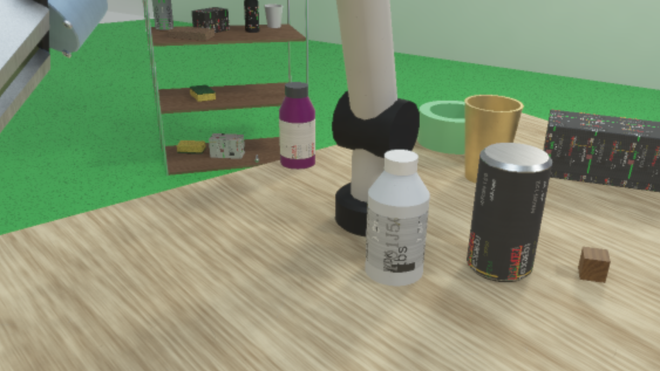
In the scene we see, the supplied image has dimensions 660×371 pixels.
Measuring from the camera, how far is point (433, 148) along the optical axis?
3.023ft

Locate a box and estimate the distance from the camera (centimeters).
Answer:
(628,152), 79.1 centimeters

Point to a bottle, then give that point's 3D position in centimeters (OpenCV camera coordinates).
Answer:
[396,221], at (6.0, 3.3, 56.7)

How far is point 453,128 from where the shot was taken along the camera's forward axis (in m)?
0.90

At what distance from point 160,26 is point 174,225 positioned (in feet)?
6.10

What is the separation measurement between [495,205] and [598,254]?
126 millimetres

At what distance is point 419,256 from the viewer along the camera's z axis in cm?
59.2

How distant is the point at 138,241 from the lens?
2.201 ft

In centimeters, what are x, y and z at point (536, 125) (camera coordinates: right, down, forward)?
(34.0, -9.8, 103.4)

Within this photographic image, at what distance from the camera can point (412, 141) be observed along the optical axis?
2.200 ft

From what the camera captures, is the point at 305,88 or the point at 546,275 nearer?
the point at 546,275

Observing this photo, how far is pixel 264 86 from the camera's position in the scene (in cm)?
263.9

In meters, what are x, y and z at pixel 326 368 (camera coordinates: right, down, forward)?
(-0.003, 0.143, 0.489)

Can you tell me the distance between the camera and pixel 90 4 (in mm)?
358

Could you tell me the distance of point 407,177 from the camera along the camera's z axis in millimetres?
566

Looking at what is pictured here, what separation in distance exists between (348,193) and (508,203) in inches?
7.70

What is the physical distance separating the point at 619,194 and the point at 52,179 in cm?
208.2
